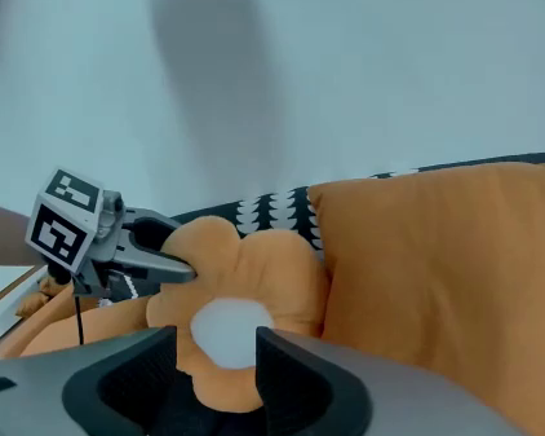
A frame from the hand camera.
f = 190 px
**Question:** Under 10 inches from the camera, the surface at (243,161)?
**Answer:** nope

**Question:** How far away does the surface at (174,69) sit from the point where this was shot?
**Answer:** Roughly 11.9 inches from the viewpoint.

**Question:** What is the depth value of the surface at (329,75)?
**Answer:** It's roughly 10.4 inches from the lens.

**Question:** How far does the camera sit from the surface at (98,122)?
**Answer:** Somewhere near 15.4 inches.

**Question:** What distance is the surface at (287,216) from the camera at?
**Answer:** That's 12.5 inches.

**Question:** distance from camera to the surface at (79,164)?
**Answer:** 19.2 inches, roughly.

**Question:** How far is the surface at (329,75) away from the surface at (79,164)?
**Answer:** ~32.0 inches

